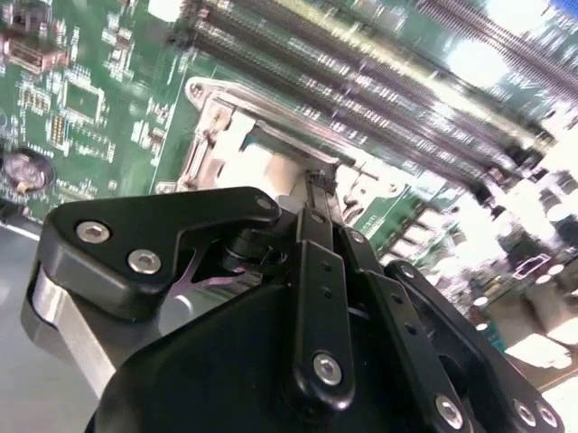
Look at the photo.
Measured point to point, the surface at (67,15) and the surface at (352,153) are 12.4 cm apart.
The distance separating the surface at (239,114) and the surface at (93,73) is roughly 6.4 cm.
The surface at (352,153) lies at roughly 15.1 cm from the camera.
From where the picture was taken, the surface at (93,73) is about 14.7 cm away.
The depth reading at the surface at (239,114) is 14.4 cm.
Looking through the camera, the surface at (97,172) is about 17.7 cm away.
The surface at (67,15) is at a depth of 13.5 cm.
